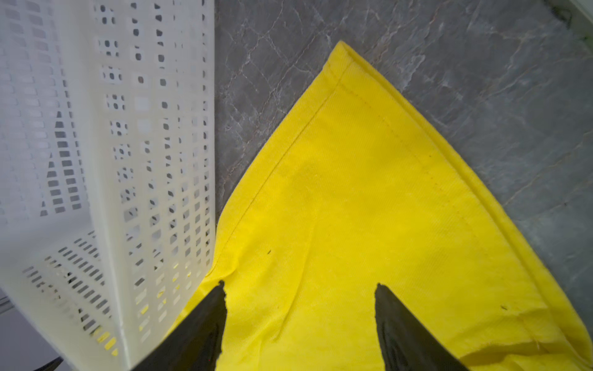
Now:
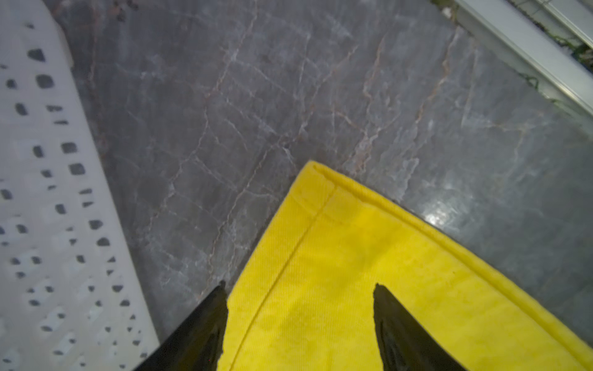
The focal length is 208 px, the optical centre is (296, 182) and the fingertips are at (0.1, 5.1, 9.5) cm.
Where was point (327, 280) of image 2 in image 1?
[332, 145]
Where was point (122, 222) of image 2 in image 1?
[215, 79]
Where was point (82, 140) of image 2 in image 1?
[208, 14]
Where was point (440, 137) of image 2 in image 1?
[446, 38]
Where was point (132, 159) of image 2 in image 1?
[230, 33]
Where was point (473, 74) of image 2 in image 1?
out of view
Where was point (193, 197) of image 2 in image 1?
[260, 66]
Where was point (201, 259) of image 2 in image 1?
[253, 116]
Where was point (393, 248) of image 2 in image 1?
[386, 124]
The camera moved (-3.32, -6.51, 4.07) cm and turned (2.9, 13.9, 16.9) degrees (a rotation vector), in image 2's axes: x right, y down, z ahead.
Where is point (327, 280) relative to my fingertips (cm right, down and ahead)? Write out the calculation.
In image 1: (332, 145)
Lens distortion: small, but non-square pixels can throw off triangulation
Depth ~ 11.0 cm
Right of the camera ~ 1.7 cm
Down from the camera ~ 4.8 cm
From the fingertips = (right, down, depth) - fingertips = (1.7, 4.8, 11.0) - (0.1, 5.1, 9.5) = (1.6, -0.3, 1.5) cm
Between the fingers? maybe
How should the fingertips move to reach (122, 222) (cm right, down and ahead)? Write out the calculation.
In image 1: (215, 79)
Lens distortion: small, but non-square pixels can throw off triangulation
Depth ~ 11.5 cm
Right of the camera = (x - centre x) * depth / focal length = (122 - 296) * 11.5 / 208 = -9.6 cm
Down from the camera = (y - centre y) * depth / focal length = (222 - 182) * 11.5 / 208 = 2.2 cm
From the fingertips = (right, down, depth) - fingertips = (-9.6, 2.2, 11.5) - (0.1, 5.1, 9.5) = (-9.7, -2.9, 2.0) cm
Between the fingers? no
